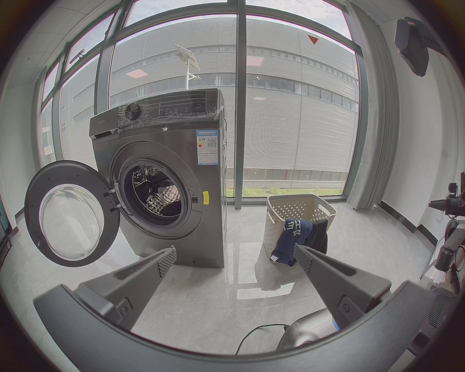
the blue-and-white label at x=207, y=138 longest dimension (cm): 10.8
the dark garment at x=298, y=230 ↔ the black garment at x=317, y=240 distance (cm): 18.5
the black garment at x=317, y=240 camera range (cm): 54.5
